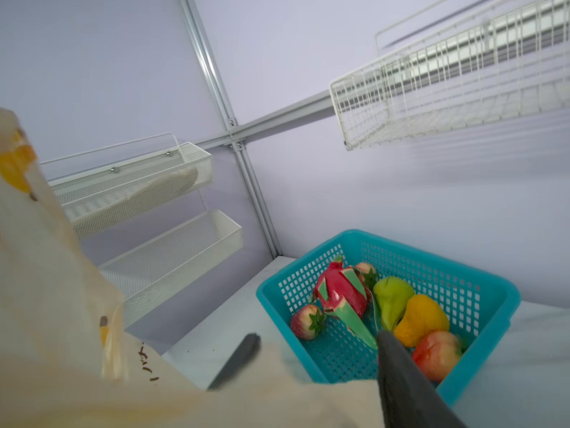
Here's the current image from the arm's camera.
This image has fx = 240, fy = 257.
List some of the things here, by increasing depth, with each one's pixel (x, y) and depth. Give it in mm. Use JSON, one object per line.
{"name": "red peach", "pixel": [436, 354], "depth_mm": 313}
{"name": "teal plastic basket", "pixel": [479, 306], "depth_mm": 340}
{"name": "yellow mango", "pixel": [423, 315], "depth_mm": 360}
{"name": "green pear", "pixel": [392, 294], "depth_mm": 413}
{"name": "red dragon fruit", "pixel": [341, 295], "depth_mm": 426}
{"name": "strawberry", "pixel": [306, 323], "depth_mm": 435}
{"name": "strawberry", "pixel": [367, 274], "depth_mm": 490}
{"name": "white wire basket", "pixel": [135, 177], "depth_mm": 534}
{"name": "white wire basket", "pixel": [149, 274], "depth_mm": 541}

